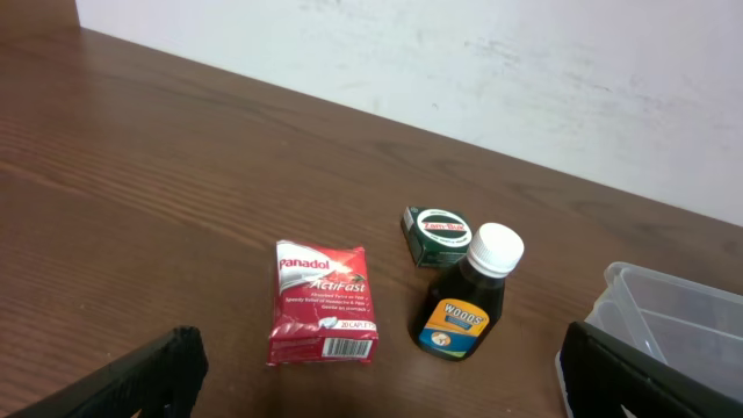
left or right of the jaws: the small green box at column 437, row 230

Right, that's it.

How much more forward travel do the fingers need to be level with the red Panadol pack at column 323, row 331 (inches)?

That'd be 4.3 inches.

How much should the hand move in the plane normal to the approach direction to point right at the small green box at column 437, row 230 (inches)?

Aligning the claw with the small green box at column 437, row 230 in gripper coordinates takes 2.4 inches to the right and 4.1 inches down.

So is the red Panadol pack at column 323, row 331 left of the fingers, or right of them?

Easy: left.

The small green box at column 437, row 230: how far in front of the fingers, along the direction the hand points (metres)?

Close to 0.245 metres.

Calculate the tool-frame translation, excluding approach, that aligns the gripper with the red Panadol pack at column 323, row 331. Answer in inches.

The gripper should go 1.2 inches to the left and 4.0 inches down.

